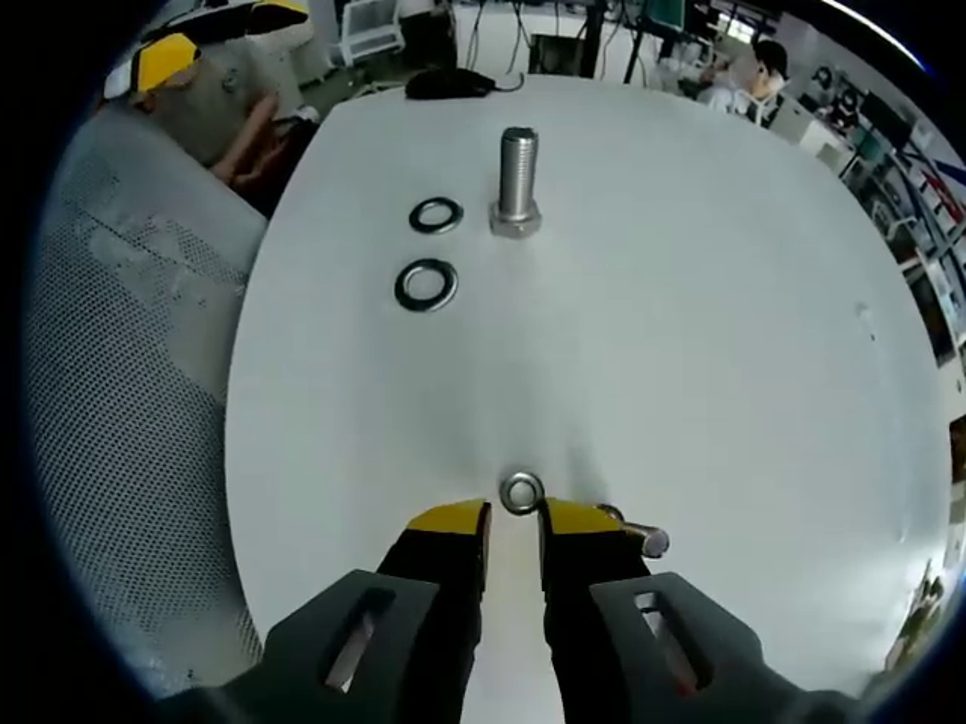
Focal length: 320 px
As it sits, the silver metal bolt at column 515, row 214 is 3 in tall.
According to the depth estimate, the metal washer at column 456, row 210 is 8 in from the camera.
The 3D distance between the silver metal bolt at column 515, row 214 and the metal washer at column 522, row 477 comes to 6 in.
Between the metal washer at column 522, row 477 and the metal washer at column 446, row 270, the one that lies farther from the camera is the metal washer at column 446, row 270.
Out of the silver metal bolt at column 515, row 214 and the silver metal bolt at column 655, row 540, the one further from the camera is the silver metal bolt at column 515, row 214.
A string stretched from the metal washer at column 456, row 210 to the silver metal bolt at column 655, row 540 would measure 8 in.
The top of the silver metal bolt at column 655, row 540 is 2 in above the table.
